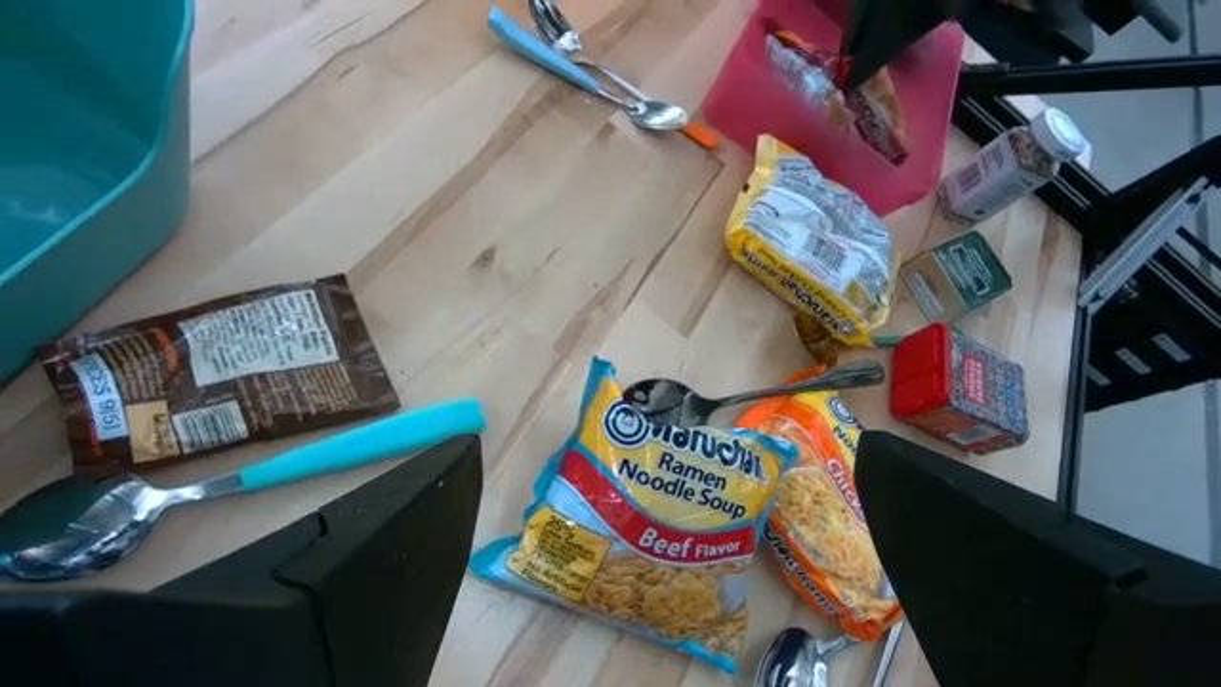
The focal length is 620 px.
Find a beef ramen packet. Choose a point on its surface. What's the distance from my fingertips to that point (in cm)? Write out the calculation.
Where the fingertips would meet: pixel (673, 457), depth ≈ 11.0 cm
Beef ramen packet: pixel (630, 552), depth ≈ 27.9 cm
Ahead = object depth - fingertip depth = 27.9 - 11.0 = 16.9 cm
Right of the fingertips ≈ -0.3 cm
Down from the fingertips ≈ 7.3 cm
Total distance = sqrt(ahead^2 + right^2 + down^2) = sqrt(16.9^2 + (-0.3)^2 + 7.3^2) = 18.4 cm
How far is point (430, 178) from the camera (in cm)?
36.4
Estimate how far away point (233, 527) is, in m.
0.258
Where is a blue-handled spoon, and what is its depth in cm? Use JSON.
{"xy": [103, 527], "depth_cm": 23.2}
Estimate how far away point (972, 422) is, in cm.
41.9
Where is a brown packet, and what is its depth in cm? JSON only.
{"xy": [226, 373], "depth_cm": 26.7}
